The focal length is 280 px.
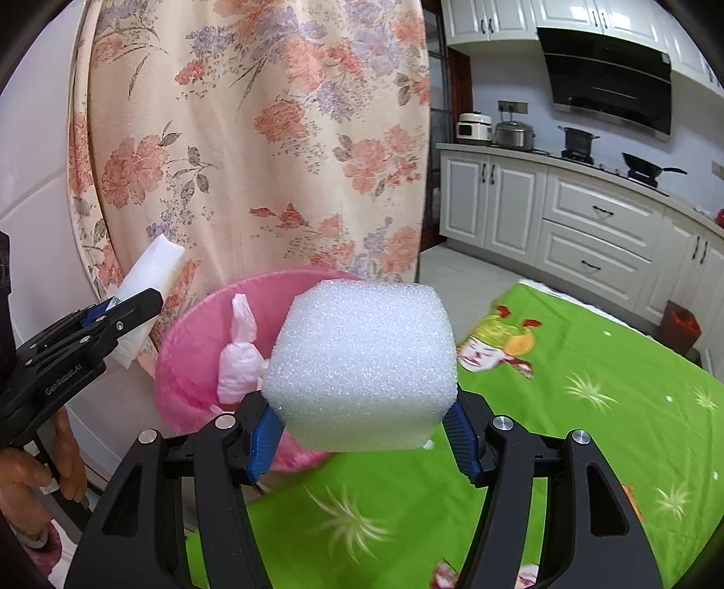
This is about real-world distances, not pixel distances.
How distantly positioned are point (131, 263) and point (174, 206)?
10.1 cm

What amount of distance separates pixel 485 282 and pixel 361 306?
1.71 metres

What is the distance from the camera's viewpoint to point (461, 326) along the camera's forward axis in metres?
1.31

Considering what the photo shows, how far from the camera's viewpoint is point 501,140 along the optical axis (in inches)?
58.54

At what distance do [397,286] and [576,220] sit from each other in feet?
5.35

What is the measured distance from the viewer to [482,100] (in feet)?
5.55

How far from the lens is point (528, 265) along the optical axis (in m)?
1.54

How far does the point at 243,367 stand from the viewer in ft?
1.03

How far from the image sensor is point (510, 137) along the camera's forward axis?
142.4cm

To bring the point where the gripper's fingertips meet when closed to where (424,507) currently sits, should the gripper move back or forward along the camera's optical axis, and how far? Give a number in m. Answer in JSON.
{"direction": "forward", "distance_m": 0.043}

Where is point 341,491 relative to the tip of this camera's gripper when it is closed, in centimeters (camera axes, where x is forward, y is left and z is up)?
(6.2, 2.0, -12.2)

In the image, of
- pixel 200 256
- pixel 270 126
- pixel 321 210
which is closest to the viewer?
pixel 270 126

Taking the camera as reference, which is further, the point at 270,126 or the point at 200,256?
the point at 200,256

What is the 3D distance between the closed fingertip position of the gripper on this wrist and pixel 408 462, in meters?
0.14

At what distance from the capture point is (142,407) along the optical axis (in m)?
0.34

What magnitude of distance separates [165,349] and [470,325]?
1.30 m

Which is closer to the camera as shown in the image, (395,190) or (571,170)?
(395,190)

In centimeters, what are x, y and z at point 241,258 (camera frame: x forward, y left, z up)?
(42.6, 20.1, 6.8)

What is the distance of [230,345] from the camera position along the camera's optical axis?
12.44 inches

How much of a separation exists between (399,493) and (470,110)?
8.194 ft

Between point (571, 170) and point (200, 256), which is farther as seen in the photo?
point (571, 170)

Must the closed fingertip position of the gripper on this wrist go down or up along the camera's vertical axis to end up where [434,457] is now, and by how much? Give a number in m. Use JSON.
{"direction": "down", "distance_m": 0.100}

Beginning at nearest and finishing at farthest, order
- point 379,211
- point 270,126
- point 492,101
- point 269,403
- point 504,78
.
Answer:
point 269,403
point 270,126
point 379,211
point 504,78
point 492,101

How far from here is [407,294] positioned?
109 mm

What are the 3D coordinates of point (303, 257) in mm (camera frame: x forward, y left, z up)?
(463, 101, 72)

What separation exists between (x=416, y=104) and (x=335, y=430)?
25.15 inches

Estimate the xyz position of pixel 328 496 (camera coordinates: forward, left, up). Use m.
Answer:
(0.188, 0.029, -0.162)
